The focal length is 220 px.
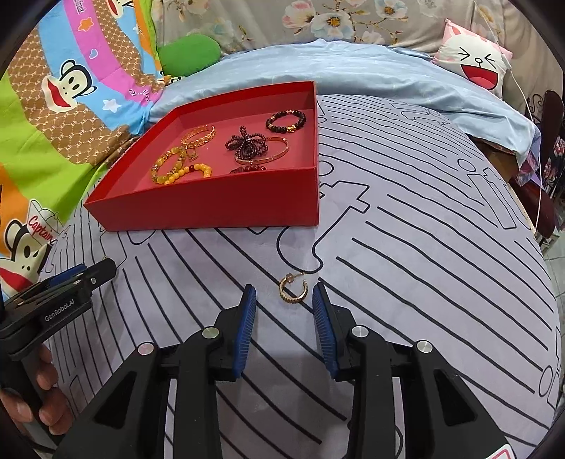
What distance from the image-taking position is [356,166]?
19.3cm

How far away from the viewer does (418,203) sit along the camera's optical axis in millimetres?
154

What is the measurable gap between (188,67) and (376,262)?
1169mm

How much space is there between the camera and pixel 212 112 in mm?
308

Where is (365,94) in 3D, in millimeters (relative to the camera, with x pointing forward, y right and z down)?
(369, 174, -304)

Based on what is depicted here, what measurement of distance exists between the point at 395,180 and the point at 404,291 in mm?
104

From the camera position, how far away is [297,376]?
0.100 metres

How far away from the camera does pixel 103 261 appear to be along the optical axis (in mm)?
144

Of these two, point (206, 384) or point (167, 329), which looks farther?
point (167, 329)

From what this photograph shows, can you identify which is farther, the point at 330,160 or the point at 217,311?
the point at 330,160

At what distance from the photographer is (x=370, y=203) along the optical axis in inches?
6.38

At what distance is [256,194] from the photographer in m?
0.134

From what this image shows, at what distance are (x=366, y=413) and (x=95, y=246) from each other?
295 mm

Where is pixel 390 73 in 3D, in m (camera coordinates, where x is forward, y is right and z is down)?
(0.362, 0.252, -0.388)

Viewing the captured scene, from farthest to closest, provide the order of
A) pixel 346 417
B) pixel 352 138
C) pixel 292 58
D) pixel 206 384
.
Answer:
pixel 292 58, pixel 352 138, pixel 346 417, pixel 206 384

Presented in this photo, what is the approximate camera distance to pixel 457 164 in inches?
6.99

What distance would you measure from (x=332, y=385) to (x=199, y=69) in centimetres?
122.3

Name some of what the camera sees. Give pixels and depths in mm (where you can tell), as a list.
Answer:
- green cushion (189, 53)
- red tray (212, 208): 150 mm
- white cat pillow (473, 60)
